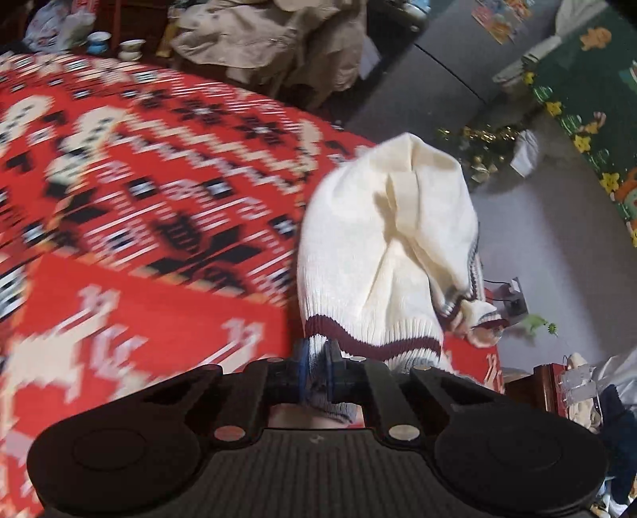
the spot at pixel 515,247 depth (from camera) (inches): 39.8
measured depth of the spot at pixel 126,142 (inches): 9.2
relative depth the spot at pixel 325,102 wrt the spot at pixel 196,287 (inches): 48.2
the spot at pixel 432,123 depth estimate (inches): 51.0
greater camera distance (the spot at pixel 498,241, the spot at pixel 194,51): spot at pixel 498,241
distance from the spot at pixel 498,241 to the spot at pixel 126,142 (inches): 51.4
